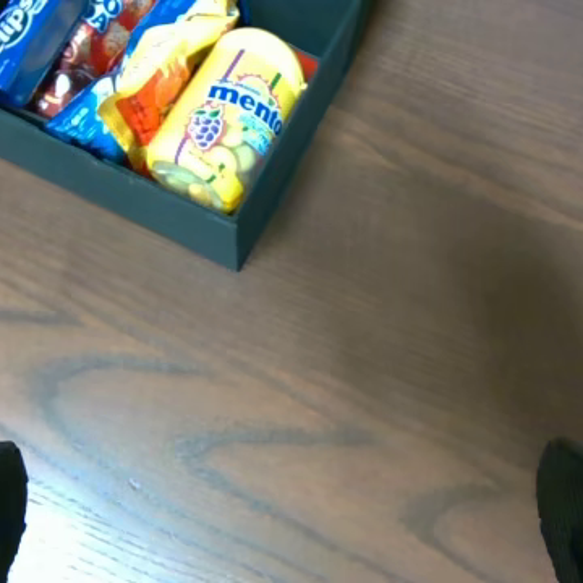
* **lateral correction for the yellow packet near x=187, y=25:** Left.
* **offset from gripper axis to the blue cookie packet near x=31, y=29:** 13.7 cm left, 8.2 cm up.
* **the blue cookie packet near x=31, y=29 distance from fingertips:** 29.9 cm.
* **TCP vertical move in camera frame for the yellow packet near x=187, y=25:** Up.
